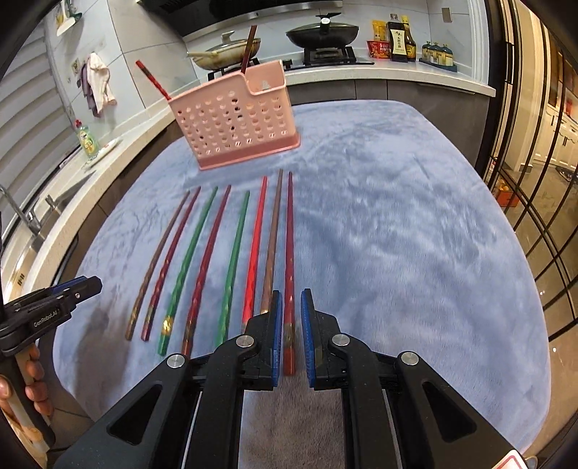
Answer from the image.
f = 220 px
| camera range to the dark red chopstick at 289,253 | 20.6 centimeters |
| the pink holder at 235,119 camera range | 29.1 centimeters |
| camera range to the surface at 122,283 | 23.6 centimeters |
| the brown neighbour at 272,238 z-depth | 22.1 centimeters |
